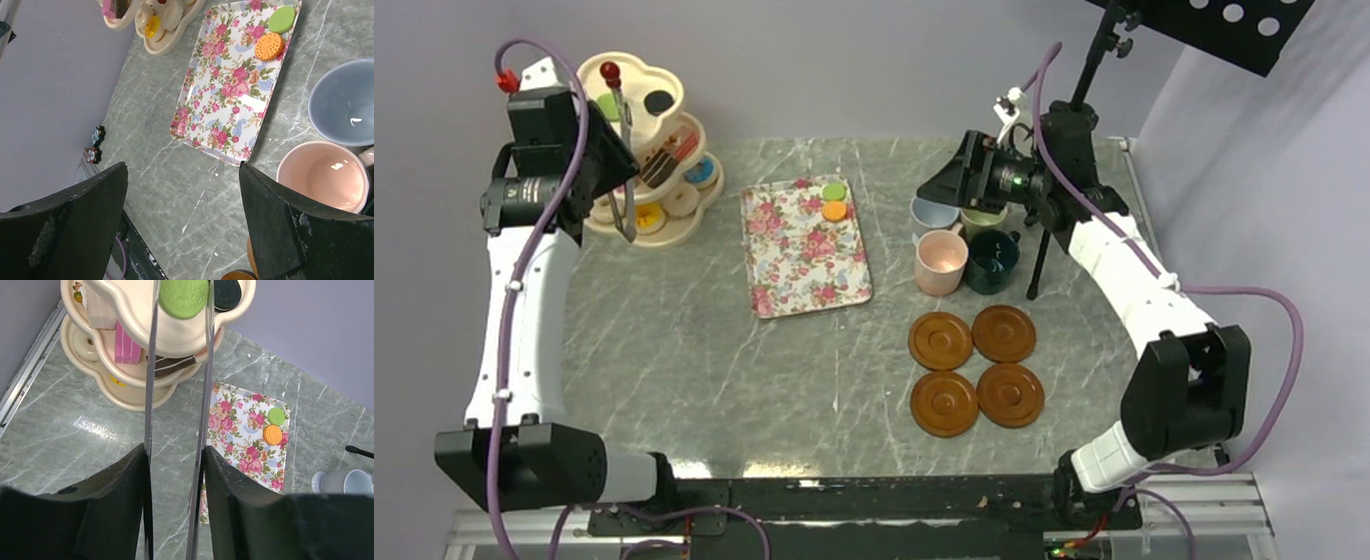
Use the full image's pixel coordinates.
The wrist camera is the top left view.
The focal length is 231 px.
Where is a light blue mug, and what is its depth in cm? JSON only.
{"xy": [345, 105], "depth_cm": 26.7}
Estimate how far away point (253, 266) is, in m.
0.348
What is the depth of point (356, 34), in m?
0.311
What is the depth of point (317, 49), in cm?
34.2
